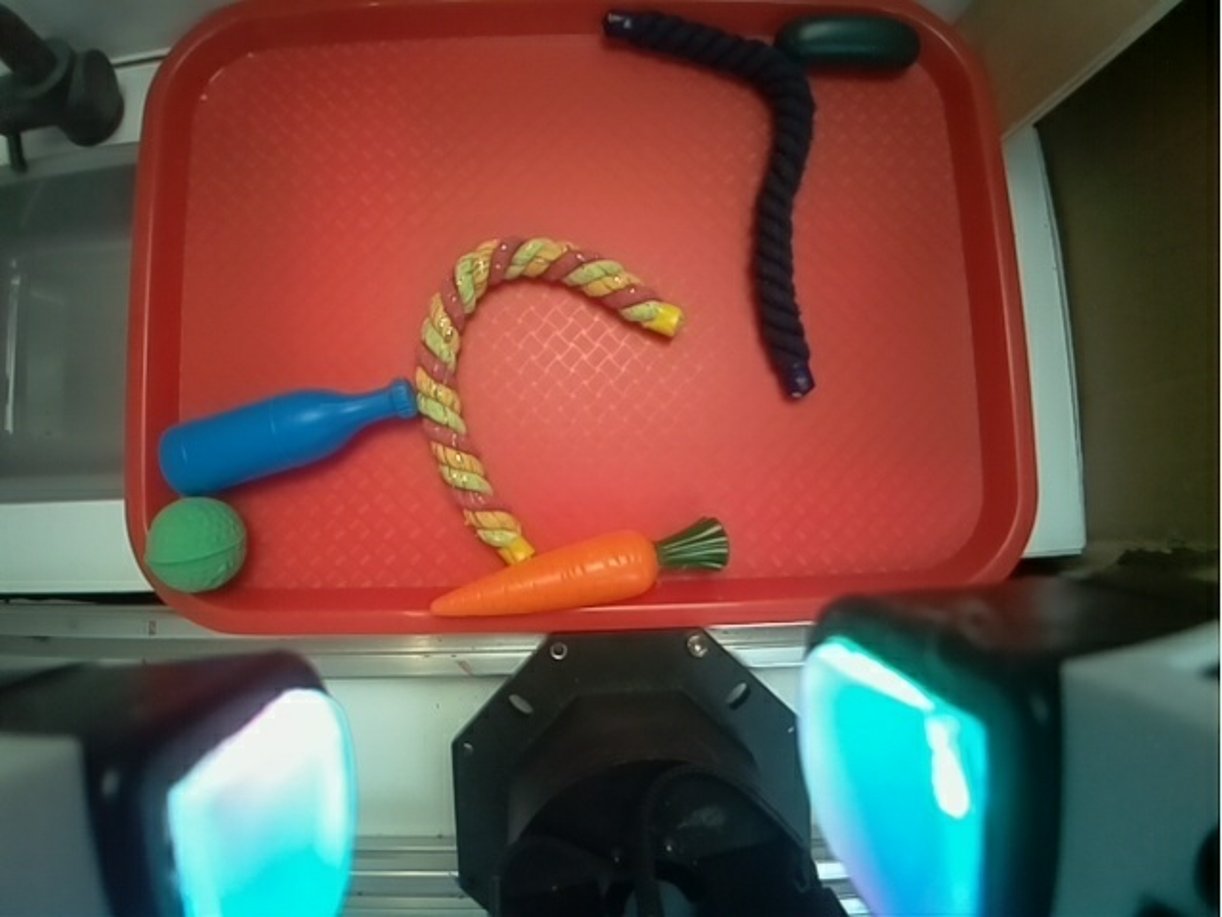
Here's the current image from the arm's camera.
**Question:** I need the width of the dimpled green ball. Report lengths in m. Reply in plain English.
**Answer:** Best guess: 0.04 m.

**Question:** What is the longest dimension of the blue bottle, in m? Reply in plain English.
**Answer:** 0.11 m, roughly.

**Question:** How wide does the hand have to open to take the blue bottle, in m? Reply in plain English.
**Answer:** I'd say 0.03 m.

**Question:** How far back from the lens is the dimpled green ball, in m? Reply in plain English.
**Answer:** Close to 0.25 m.

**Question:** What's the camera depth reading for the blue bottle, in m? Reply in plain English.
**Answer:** 0.26 m from the camera.

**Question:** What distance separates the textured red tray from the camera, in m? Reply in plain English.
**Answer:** It's 0.29 m away.

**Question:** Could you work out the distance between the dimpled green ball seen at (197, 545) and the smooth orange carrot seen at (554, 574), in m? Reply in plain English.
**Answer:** approx 0.14 m

